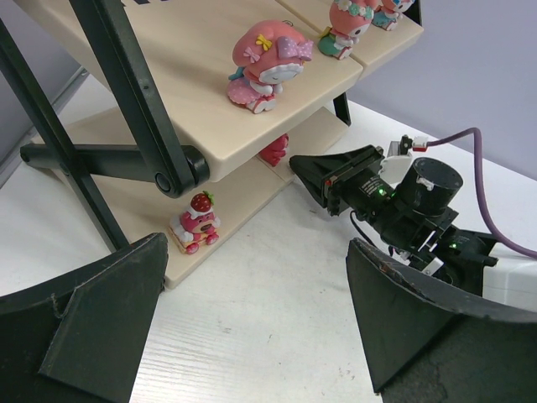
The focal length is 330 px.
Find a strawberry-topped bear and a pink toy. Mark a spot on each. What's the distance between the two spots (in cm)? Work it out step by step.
Strawberry-topped bear: pixel (195, 227), depth ≈ 35.0 cm
Pink toy: pixel (271, 54), depth ≈ 17.6 cm
Offset across the image ≈ 13.0 cm
Depth offset = 35.0 - 17.6 = 17.4 cm
Straight-line distance = sqrt(offset across the image^2 + depth offset^2) = sqrt(13.0^2 + 17.4^2) = 21.7 cm
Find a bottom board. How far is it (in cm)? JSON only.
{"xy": [143, 210], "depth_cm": 38.2}
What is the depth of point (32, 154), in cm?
34.8
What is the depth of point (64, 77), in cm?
48.0
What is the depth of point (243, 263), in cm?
42.5
